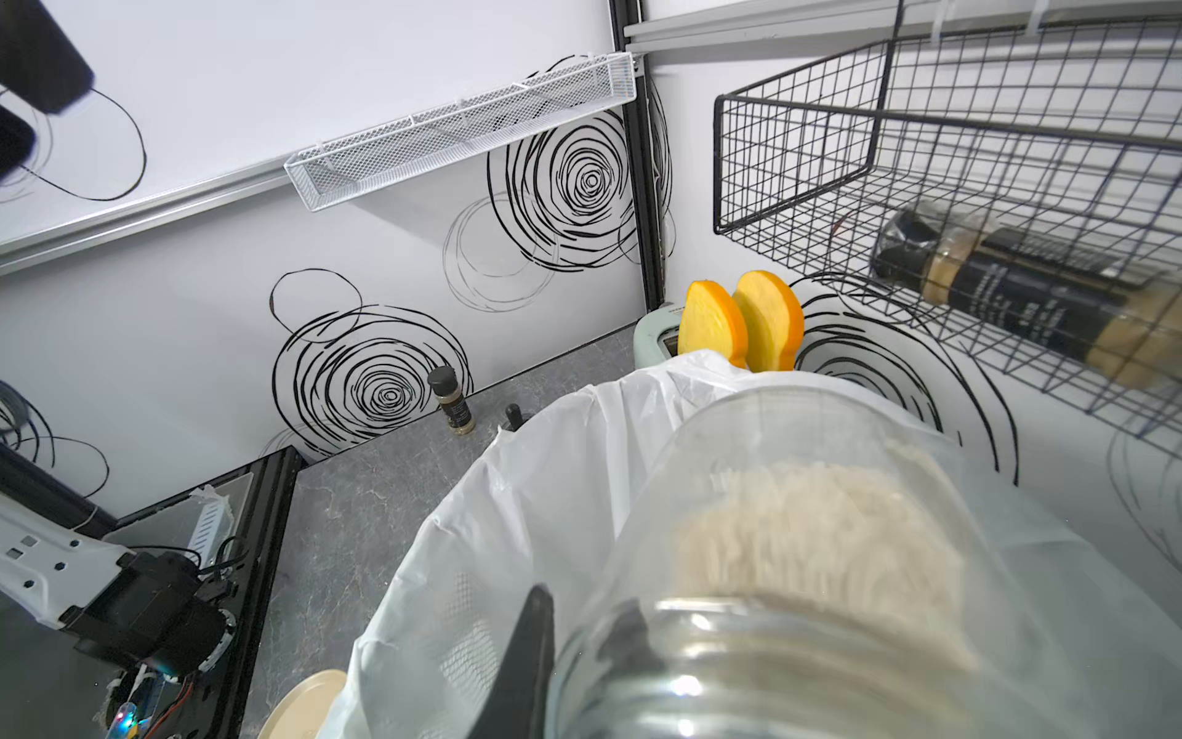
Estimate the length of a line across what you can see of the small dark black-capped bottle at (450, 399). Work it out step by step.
Real size: about 11.3 cm
Endpoints: (437, 367), (464, 433)
Size in the image = sqrt((464 - 437)^2 + (433 - 367)^2) = 71 px
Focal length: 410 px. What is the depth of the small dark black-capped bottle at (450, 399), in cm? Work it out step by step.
Distance from the camera = focal length * real size / size in the image = 410 * 11.3 / 71 = 65.3 cm
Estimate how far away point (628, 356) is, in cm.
72.8
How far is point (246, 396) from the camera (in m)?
0.67
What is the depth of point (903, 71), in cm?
29.8
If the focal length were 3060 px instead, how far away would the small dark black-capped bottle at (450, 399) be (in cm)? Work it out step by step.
Distance from the camera = focal length * real size / size in the image = 3060 * 11.3 / 71 = 487.0 cm
